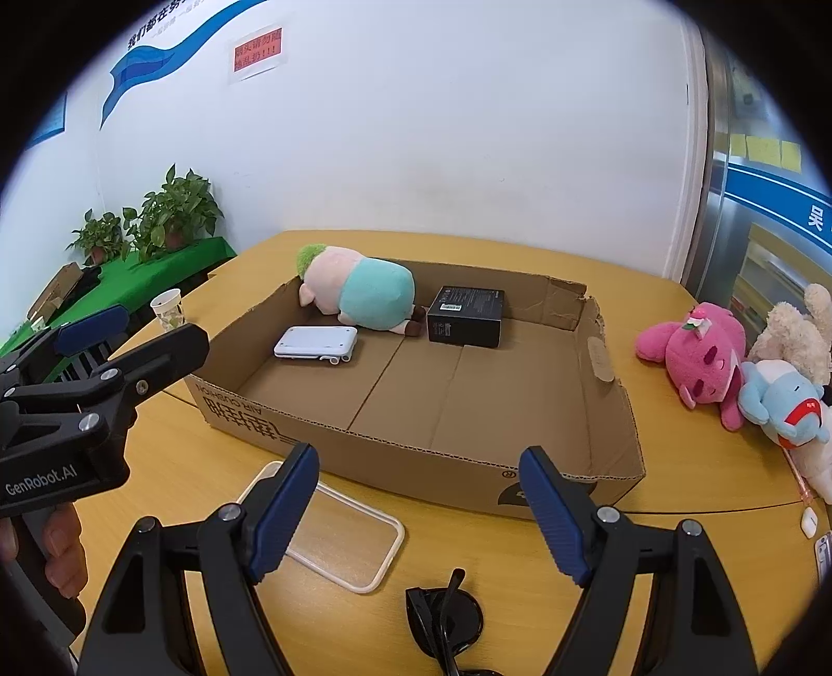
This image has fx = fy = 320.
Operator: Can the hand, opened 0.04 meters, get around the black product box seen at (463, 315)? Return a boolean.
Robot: false
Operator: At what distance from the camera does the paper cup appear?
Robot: 0.438 meters
